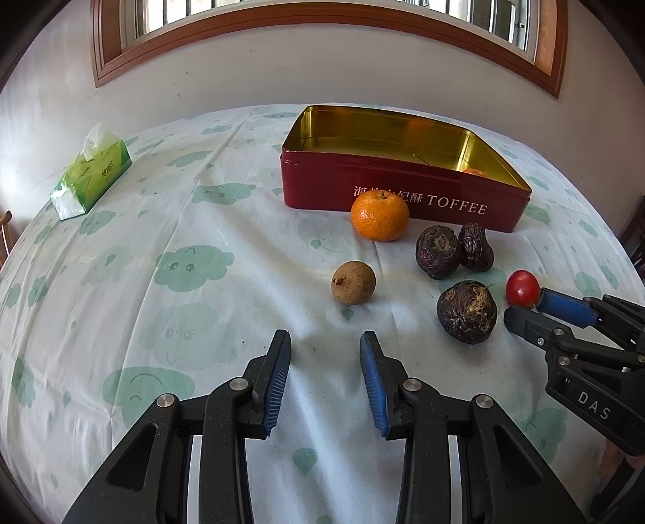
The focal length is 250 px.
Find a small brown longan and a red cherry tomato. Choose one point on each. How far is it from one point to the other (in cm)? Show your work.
Small brown longan: pixel (354, 279), depth ~ 13.2 cm
Red cherry tomato: pixel (523, 286), depth ~ 13.0 cm
Difference across the image ~ 12.1 cm
Depth difference = 13.2 - 13.0 = 0.2 cm
Straight-line distance = sqrt(difference across the image**2 + depth difference**2) = sqrt(12.1**2 + 0.2**2) = 12.1 cm
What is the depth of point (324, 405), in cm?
10.8
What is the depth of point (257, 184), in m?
0.230
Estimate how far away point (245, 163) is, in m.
0.263
